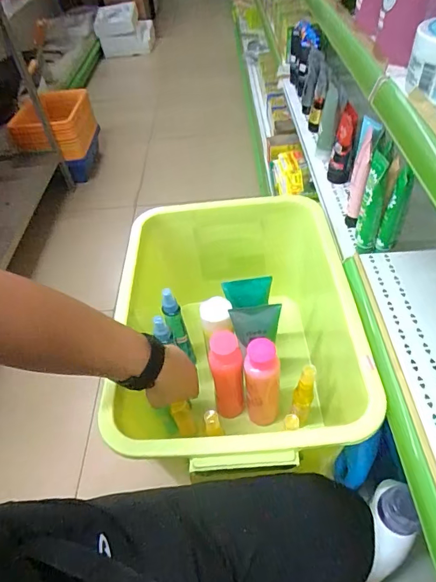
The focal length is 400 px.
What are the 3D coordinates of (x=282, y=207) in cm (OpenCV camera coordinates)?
(12.9, -16.8, 80.0)

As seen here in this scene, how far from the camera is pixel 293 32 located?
45.86 inches

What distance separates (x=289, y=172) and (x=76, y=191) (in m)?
1.077

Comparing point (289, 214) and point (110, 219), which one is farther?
point (110, 219)

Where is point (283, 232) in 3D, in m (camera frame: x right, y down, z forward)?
(0.139, -0.124, 0.846)

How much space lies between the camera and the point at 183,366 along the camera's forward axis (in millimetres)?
579

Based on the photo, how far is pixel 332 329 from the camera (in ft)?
2.869

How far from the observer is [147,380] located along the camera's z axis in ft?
1.600

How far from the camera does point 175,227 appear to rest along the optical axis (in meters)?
0.850

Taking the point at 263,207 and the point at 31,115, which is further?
the point at 31,115

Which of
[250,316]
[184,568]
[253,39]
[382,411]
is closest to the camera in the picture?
[184,568]

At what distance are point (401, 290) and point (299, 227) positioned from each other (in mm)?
282

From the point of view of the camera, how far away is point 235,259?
90.8 centimetres

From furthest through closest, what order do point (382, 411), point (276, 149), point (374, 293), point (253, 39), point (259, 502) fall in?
point (253, 39) > point (276, 149) > point (374, 293) > point (382, 411) > point (259, 502)

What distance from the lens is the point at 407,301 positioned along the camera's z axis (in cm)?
59.4

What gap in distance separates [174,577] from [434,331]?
0.440 metres

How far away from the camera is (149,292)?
959 millimetres

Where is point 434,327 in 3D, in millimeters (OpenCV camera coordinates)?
(304, 51, 559)

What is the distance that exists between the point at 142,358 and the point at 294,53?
112.3 cm

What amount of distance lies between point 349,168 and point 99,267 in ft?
5.092

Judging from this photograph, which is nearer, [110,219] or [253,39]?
[110,219]

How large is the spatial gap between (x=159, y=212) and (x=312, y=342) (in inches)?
17.43

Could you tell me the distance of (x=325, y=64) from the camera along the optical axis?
1.064 metres
